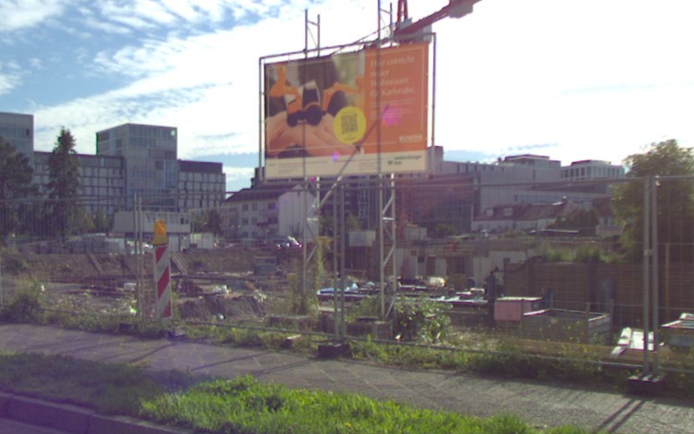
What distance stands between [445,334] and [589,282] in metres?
30.4

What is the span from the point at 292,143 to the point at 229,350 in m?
4.43

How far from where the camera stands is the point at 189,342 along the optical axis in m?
10.6

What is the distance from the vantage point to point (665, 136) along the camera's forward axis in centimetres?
4229

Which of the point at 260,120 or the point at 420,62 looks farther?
the point at 260,120

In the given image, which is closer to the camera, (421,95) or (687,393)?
(687,393)

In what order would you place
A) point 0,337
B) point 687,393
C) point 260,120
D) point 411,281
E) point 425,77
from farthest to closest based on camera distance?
point 411,281, point 260,120, point 425,77, point 0,337, point 687,393

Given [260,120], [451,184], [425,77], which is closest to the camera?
[451,184]

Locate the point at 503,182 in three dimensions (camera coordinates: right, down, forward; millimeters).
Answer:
(1615, -350, 8946)

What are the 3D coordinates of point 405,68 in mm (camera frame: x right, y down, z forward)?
(835, -2168, 12517)

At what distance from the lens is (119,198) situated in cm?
1176

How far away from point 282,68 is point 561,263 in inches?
1322

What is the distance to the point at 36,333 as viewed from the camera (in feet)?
36.8

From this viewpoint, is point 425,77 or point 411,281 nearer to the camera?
point 425,77

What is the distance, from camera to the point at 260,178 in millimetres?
13658

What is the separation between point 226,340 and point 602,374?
15.3 feet

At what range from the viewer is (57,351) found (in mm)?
9620

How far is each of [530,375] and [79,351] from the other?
5228mm

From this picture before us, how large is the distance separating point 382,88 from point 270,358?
4995 mm

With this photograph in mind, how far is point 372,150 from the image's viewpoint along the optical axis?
41.8 ft

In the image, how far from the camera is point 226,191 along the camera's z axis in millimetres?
10693

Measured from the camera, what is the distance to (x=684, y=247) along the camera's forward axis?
4241 cm

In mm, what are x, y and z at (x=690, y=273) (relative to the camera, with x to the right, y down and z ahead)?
(15637, 2578, 40592)
